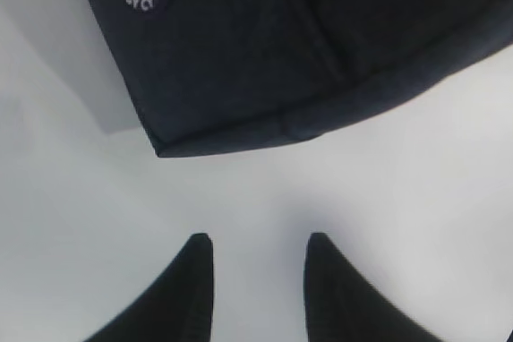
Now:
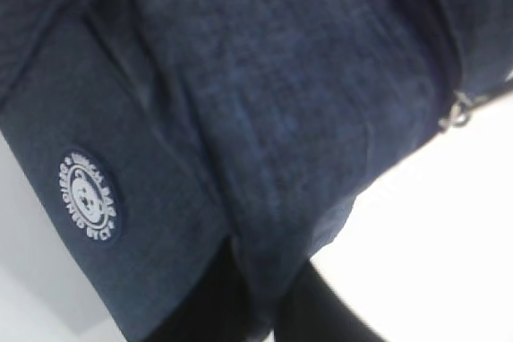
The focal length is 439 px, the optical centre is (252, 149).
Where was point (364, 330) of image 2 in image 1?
on the gripper
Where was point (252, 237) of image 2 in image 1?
moved
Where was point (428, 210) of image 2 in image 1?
[495, 78]
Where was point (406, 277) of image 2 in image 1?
[459, 142]
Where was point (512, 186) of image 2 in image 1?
out of view
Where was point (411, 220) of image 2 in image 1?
[475, 86]
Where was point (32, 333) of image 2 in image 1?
[95, 144]
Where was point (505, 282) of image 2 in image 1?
out of view
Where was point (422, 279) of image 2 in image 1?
[474, 146]
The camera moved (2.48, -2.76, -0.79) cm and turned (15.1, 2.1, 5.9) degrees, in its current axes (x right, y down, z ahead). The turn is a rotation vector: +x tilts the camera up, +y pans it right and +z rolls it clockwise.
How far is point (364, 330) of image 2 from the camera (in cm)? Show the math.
In image 1: it moves with the camera, so can't triangulate
Depth by eye ≈ 7.3 cm
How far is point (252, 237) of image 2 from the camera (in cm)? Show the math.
In image 1: it moved, so can't triangulate
Depth by eye ≈ 9.7 cm
